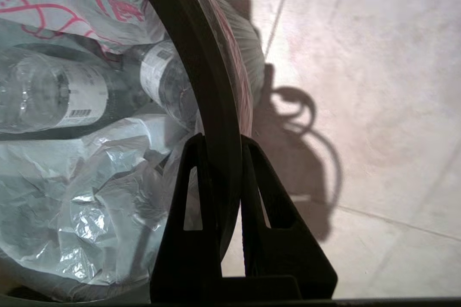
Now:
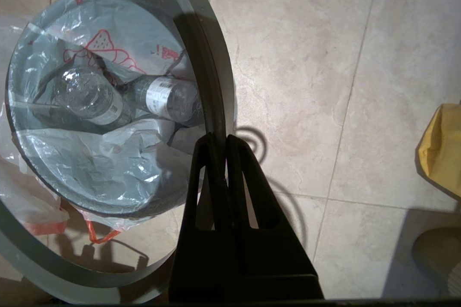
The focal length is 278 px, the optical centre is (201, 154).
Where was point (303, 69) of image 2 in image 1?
[435, 44]
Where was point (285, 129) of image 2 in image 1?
[378, 128]
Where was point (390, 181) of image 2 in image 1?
out of view
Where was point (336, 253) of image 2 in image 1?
[399, 288]
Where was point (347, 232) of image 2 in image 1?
[422, 268]
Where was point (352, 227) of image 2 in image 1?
[431, 264]
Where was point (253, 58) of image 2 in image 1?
[359, 18]
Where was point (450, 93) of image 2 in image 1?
out of view
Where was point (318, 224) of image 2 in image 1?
[385, 253]
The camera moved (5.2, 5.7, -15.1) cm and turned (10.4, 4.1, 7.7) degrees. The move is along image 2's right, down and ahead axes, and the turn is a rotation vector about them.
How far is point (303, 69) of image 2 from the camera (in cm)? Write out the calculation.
In image 1: (435, 44)
Lens distortion: small
Without the rotation = (435, 44) rotated by (-10.4, -4.1, -7.7) degrees = (379, 78)
Shift in x = 379 - 303 = 76 px
Pixels from centre = 379 - 201 = 178 px
Depth = (focal length * move right - pixels from centre * move ahead) / shift = (278 * 5.2 - 178 * (-15.1)) / 76 = (1445.6 - (-2687.8)) / 76 = 4133.4 / 76 = 54.4 cm
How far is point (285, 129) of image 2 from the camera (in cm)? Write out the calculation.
In image 1: (378, 128)
Lens distortion: small
Without the rotation = (378, 128) rotated by (-10.4, -4.1, -7.7) degrees = (349, 157)
Shift in x = 349 - 285 = 64 px
Pixels from centre = 349 - 201 = 148 px
Depth = (focal length * move right - pixels from centre * move ahead) / shift = (278 * 5.2 - 148 * (-15.1)) / 64 = (1445.6 - (-2234.8)) / 64 = 3680.4 / 64 = 57.5 cm
